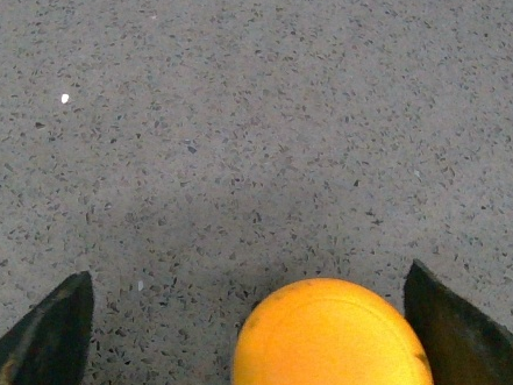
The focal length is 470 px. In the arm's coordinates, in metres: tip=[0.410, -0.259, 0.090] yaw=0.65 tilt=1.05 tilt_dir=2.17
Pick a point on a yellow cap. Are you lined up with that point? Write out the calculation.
Yellow cap: at (334, 370)
Going straight down, the gripper lands at: (200, 344)
Gap right in the picture ≈ 0.014 m
Gap up in the picture ≈ -0.019 m
Picture right, in the arm's axes = (cos(yaw), sin(yaw)) = (cos(0.65), sin(0.65)) = (0.796, 0.605)
Picture up, in the arm's axes = (-sin(yaw), cos(yaw)) = (-0.605, 0.796)
Move = gap right · picture right + gap up · picture up = 0.014 · (0.796, 0.605) + (-0.019) · (-0.605, 0.796) = (0.023, -0.007) m
New position = tip + move = (0.410, -0.259) + (0.023, -0.007) = (0.433, -0.266) m
Distance to move = √(0.023² + (-0.007)²) = 0.024 m
Lined up (within 0.02 m)? 0.024 ≥ 0.02, so no
